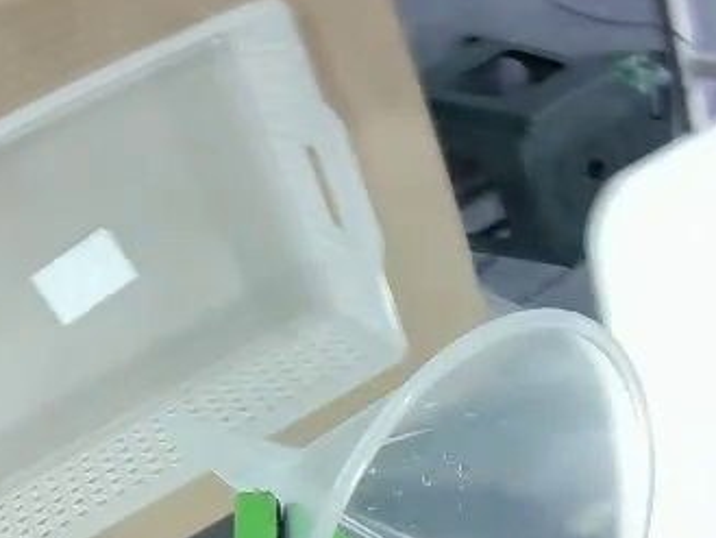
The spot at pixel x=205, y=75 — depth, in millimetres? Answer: 439 mm.
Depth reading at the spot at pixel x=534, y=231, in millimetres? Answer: 1235 mm.
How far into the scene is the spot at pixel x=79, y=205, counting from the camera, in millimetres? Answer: 423 mm.
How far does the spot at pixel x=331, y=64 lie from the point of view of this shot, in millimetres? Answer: 477 mm.
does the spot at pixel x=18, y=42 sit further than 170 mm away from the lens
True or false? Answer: True.
